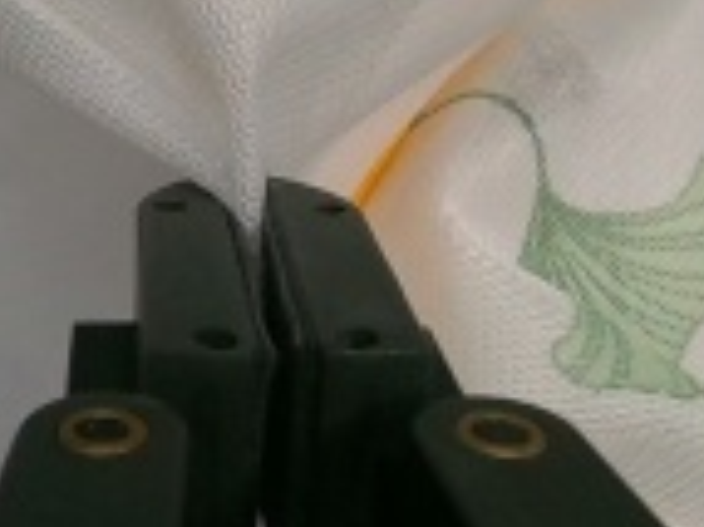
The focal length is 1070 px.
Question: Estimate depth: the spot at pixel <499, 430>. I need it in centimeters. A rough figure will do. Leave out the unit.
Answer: 8

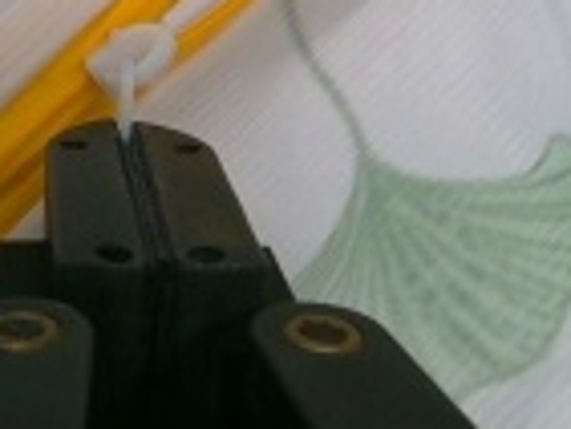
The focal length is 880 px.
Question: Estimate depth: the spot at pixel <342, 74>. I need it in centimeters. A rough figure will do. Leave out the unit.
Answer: 14

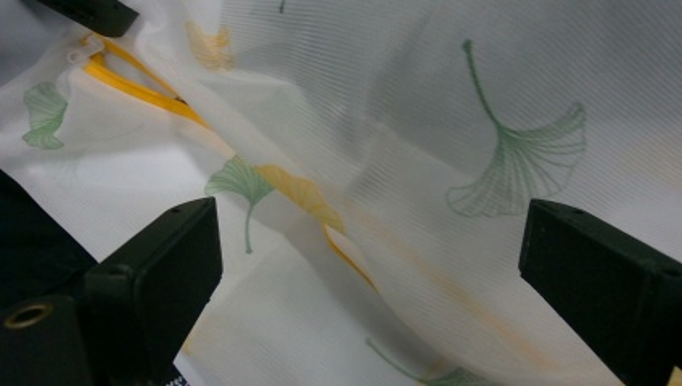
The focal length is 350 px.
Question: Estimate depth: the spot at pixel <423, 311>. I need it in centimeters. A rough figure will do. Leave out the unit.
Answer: 15

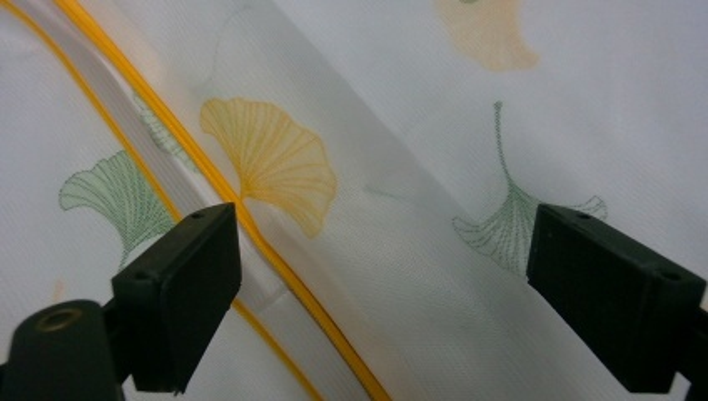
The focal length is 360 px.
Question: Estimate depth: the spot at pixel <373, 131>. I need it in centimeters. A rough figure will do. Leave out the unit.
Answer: 12

